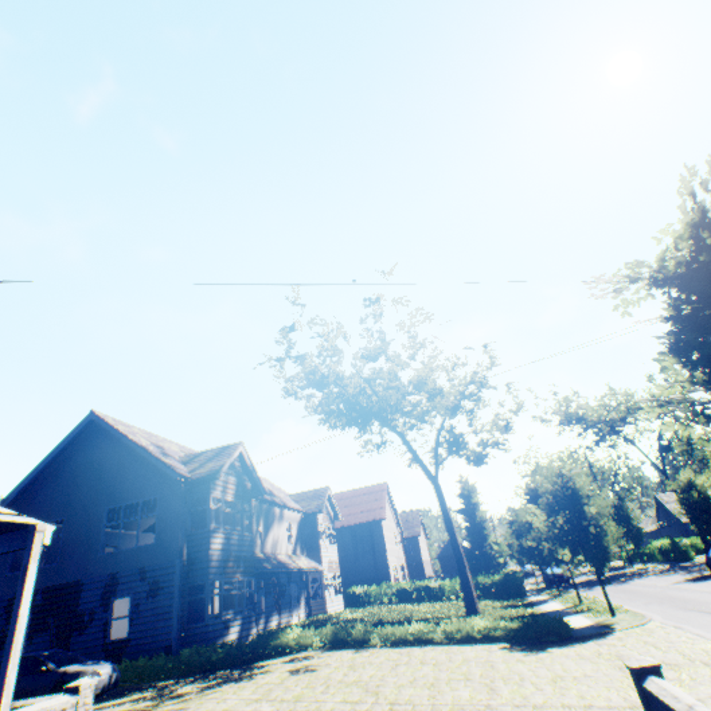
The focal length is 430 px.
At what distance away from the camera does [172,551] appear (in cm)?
1904

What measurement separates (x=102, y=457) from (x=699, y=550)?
58.9 meters

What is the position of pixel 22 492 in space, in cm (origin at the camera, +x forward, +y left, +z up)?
(2222, 1681, -691)

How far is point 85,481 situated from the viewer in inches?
854

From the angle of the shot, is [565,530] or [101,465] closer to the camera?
[565,530]

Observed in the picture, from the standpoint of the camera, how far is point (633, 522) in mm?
45661

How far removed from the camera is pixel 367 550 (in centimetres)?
4383

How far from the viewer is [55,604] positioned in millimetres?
19422

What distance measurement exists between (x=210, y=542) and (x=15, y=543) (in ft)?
34.8

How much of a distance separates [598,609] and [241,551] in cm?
1710

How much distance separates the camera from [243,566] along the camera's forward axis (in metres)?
21.5

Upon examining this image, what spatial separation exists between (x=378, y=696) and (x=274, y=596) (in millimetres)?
18127

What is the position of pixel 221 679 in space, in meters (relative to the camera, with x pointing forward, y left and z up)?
(14.01, 4.19, -10.11)

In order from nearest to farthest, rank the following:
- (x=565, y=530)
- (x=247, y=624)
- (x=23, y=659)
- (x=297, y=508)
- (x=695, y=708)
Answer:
(x=695, y=708), (x=23, y=659), (x=565, y=530), (x=247, y=624), (x=297, y=508)

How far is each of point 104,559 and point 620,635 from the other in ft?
67.5

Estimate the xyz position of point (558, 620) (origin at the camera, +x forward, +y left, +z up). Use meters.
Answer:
(16.12, -7.40, -9.63)

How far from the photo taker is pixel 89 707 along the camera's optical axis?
9.39m

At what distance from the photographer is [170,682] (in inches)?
616

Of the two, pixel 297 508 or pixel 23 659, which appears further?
pixel 297 508

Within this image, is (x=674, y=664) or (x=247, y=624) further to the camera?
(x=247, y=624)

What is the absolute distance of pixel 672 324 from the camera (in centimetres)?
638

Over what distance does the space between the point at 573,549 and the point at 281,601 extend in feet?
56.5

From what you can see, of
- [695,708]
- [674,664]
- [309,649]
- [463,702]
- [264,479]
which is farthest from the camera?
[264,479]
